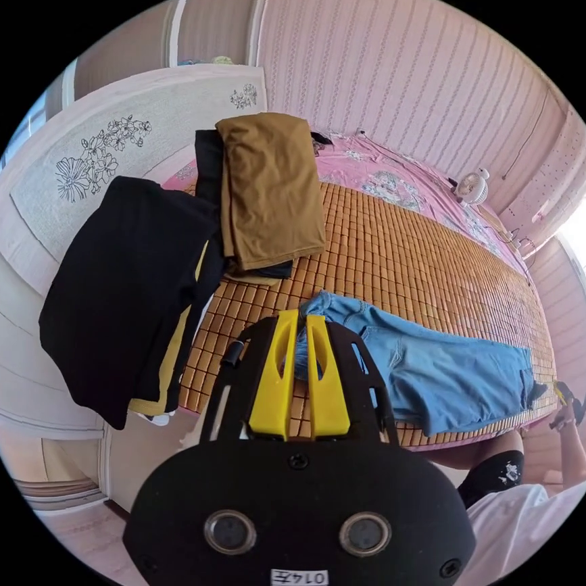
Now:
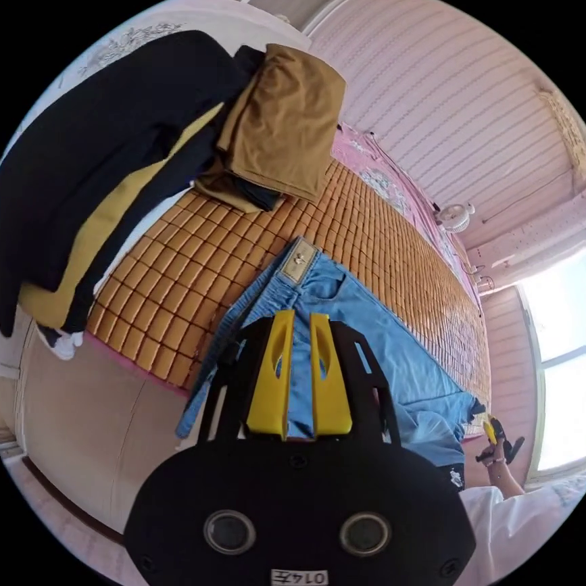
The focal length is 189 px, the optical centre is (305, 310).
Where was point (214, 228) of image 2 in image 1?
[250, 307]
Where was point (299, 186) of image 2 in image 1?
[305, 246]
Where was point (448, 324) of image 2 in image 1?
[492, 313]
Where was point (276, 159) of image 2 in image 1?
[276, 238]
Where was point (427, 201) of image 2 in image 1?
[441, 179]
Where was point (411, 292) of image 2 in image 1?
[443, 296]
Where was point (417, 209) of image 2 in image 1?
[433, 196]
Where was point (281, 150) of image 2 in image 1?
[277, 228]
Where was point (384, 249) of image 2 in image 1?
[406, 262]
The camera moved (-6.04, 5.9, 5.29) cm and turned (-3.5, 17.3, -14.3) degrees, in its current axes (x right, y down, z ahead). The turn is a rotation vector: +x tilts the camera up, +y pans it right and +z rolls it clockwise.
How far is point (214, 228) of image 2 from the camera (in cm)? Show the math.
In image 1: (250, 307)
Lens distortion: too large to triangulate
Depth by eye ≈ 24.6 cm
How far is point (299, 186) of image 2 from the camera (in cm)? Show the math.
In image 1: (305, 246)
Lens distortion: too large to triangulate
Depth by eye ≈ 28.6 cm
